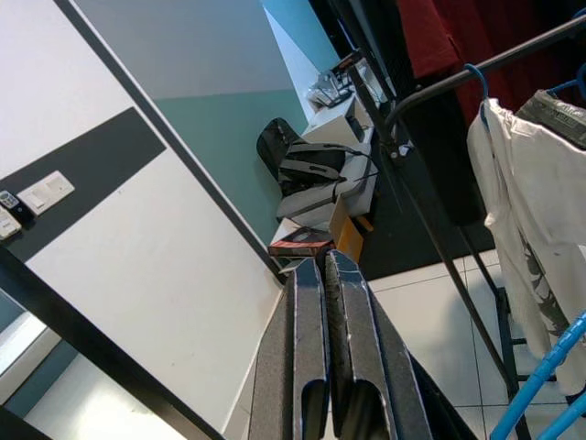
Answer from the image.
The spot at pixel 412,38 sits 633 mm from the camera.
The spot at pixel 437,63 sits 627 mm from the camera.
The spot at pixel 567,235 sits 451 mm from the camera.
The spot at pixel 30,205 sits 988 mm from the camera.
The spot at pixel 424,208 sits 758 mm from the camera.
